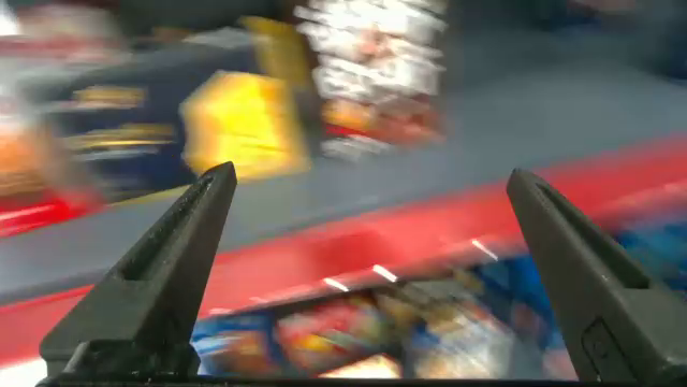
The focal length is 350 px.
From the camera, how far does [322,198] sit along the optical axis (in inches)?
9.76

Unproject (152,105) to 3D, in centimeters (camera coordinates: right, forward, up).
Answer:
(-13.1, 24.1, 6.2)

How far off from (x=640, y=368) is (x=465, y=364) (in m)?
0.43

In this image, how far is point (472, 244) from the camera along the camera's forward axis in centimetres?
23.9

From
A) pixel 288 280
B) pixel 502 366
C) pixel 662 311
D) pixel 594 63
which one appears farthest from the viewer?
pixel 502 366

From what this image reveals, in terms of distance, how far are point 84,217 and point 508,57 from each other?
1.461 ft

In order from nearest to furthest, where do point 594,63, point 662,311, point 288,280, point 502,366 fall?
1. point 662,311
2. point 288,280
3. point 594,63
4. point 502,366

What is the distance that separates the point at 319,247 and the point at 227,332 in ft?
1.26

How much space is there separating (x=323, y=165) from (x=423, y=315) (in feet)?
0.87

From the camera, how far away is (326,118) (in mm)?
253

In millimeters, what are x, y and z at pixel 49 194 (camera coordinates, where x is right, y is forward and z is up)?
(-232, 276, 2)

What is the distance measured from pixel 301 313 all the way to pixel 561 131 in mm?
438

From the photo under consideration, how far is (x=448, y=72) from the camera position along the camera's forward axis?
1.266 ft

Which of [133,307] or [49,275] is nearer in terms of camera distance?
[133,307]

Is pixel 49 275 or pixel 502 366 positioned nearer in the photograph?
pixel 49 275

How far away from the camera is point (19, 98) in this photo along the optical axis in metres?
0.23

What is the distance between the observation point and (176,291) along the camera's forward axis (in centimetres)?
8.1

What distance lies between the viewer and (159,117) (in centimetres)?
24.7

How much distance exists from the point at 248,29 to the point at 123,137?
0.12 m

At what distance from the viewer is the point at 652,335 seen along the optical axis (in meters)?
0.06

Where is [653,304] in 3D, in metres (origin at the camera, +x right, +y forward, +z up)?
(0.062, 0.070, -0.022)

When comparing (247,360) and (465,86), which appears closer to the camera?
(465,86)

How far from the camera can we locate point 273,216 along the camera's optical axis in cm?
24.2
